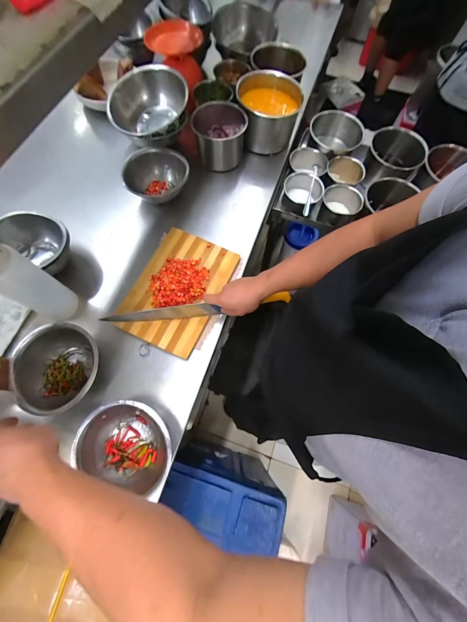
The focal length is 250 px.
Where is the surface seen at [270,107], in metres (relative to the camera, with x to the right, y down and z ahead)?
(0.116, -0.647, 0.791)

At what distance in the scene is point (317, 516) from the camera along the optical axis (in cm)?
111.1

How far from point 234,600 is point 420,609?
13.3cm

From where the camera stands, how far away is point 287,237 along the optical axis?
1282 millimetres

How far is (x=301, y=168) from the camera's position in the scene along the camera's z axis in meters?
0.86

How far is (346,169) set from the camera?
85.7cm

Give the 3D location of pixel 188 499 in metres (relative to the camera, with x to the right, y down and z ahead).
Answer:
(-0.130, 0.542, 0.715)

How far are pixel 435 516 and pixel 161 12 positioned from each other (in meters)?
1.28

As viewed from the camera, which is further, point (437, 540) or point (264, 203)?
point (264, 203)

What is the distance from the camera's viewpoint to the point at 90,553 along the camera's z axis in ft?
0.72

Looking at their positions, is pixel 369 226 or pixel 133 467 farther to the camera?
pixel 133 467

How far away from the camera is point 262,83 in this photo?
2.577 ft

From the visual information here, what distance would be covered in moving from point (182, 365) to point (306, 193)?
2.191ft

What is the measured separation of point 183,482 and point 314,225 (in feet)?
2.89

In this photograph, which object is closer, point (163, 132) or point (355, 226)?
point (355, 226)

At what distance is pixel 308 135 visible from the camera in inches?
36.18

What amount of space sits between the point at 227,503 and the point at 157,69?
125.2cm

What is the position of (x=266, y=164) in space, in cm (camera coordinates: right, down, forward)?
(10.8, -48.4, 81.8)

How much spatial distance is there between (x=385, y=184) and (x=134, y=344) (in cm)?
86.8

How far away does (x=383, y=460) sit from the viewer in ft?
0.63

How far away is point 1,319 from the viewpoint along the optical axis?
1.728 ft

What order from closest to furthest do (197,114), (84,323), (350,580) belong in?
(350,580) < (84,323) < (197,114)

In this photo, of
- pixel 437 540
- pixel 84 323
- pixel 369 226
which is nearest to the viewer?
pixel 437 540
